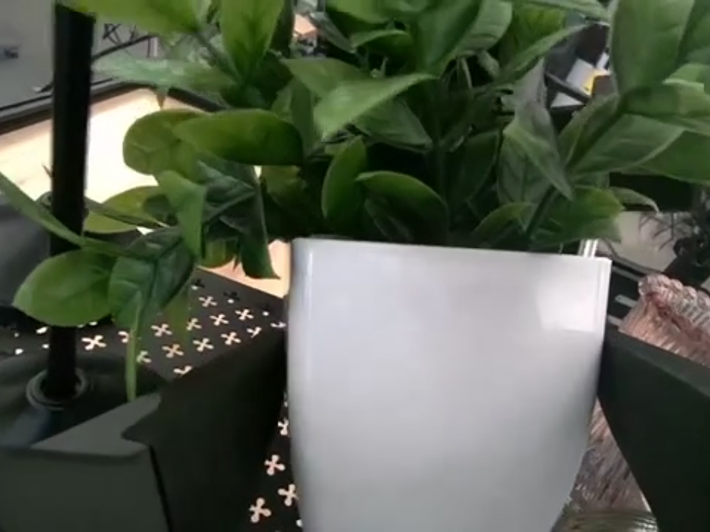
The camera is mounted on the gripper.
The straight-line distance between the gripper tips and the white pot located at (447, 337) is 3 cm.
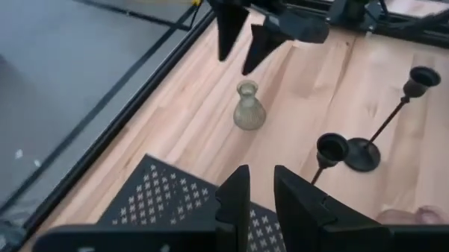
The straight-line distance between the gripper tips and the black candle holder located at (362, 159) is 39 cm.
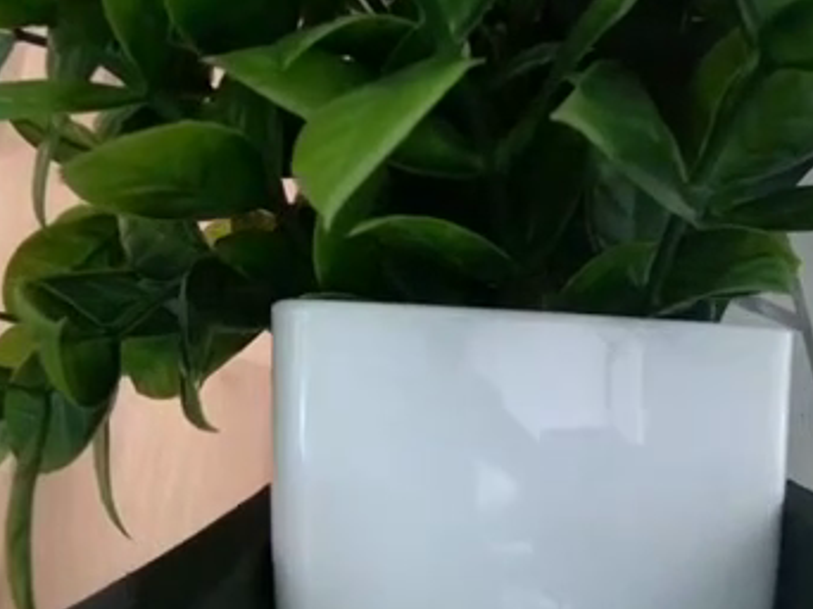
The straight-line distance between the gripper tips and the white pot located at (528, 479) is 3 cm.
